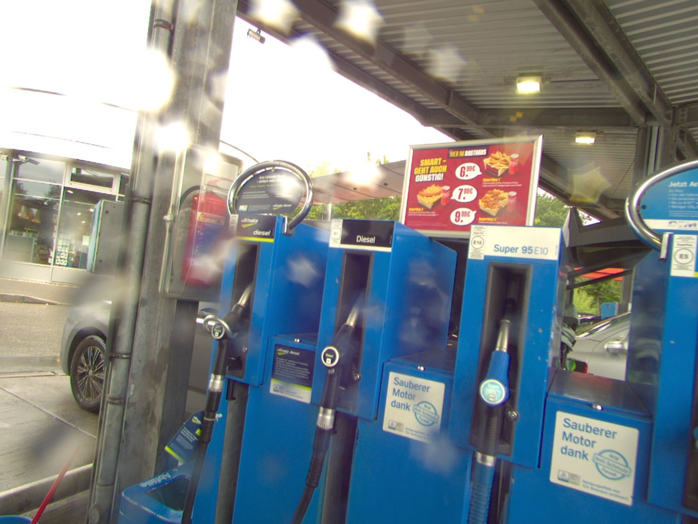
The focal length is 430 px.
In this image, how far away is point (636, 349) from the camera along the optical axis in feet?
4.55

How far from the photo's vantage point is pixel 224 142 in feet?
6.41

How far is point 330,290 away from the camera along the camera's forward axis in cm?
160

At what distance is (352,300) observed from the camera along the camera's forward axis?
1.77m

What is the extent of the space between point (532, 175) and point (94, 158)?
47.1ft

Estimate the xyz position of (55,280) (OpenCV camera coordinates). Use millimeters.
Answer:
(-8874, 534, 12657)

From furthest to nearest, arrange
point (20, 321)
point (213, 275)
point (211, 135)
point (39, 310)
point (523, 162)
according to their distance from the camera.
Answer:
point (39, 310)
point (20, 321)
point (211, 135)
point (213, 275)
point (523, 162)

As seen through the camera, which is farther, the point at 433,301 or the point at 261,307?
the point at 261,307

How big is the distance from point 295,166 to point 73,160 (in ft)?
47.3

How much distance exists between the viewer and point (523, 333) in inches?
88.6

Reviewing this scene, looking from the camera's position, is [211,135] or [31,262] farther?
[31,262]

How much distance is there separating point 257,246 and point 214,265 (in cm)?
49

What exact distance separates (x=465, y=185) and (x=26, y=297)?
10989 millimetres

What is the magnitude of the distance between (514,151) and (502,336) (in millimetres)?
1166

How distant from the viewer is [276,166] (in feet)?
4.32

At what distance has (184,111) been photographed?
79.1 inches

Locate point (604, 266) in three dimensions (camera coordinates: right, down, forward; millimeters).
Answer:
(1270, 24, 2194)

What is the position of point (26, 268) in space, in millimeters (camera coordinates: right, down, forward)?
(-9691, 185, 12585)

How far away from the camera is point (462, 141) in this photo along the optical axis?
4.60ft

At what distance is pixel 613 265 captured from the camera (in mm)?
2166

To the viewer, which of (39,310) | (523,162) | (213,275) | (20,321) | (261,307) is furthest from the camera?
(39,310)

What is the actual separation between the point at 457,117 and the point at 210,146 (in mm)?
1107

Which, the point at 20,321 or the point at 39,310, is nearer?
the point at 20,321
